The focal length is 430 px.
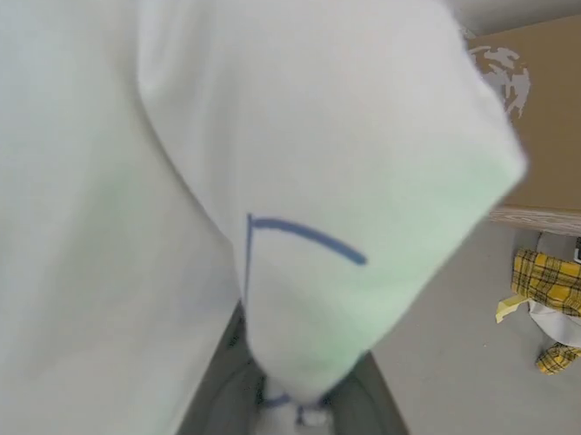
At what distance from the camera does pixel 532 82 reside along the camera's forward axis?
0.538m

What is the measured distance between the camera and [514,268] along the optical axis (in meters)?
0.977

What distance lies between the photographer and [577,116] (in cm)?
49.3

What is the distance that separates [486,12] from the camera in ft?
1.944

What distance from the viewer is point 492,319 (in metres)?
0.974

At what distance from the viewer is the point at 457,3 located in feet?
1.920

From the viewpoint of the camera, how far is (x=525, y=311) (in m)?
1.049
